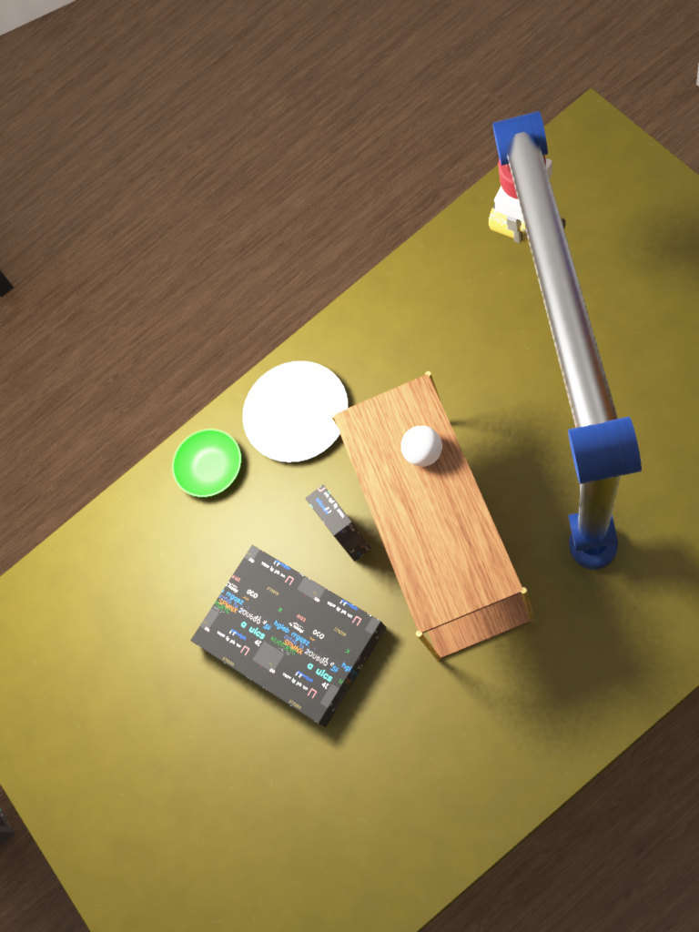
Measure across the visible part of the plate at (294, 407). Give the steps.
True size ≈ 20.5 cm
Endpoints: (279, 459), (309, 362)
Size in pixels = sqrt((309 - 279)^2 + (459 - 362)^2) = 102 px
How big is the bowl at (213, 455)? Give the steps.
True size ≈ 13.7 cm
Endpoints: (181, 488), (231, 438)
Size in pixels = sqrt((231 - 181)^2 + (488 - 438)^2) = 71 px
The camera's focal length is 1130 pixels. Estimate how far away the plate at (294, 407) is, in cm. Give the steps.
Depth = focal length * true size / size in pixels = 1130 * 20.5 / 102 = 227.1 cm
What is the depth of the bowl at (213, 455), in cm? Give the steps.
Depth = focal length * true size / size in pixels = 1130 * 13.7 / 71 = 218.0 cm
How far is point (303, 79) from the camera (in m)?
3.58
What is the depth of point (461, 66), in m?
3.47
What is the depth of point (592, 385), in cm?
130.9
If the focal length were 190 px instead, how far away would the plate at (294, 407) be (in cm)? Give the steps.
Depth = focal length * true size / size in pixels = 190 * 20.5 / 102 = 38.2 cm
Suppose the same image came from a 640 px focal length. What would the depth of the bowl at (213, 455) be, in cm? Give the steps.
Depth = focal length * true size / size in pixels = 640 * 13.7 / 71 = 123.5 cm
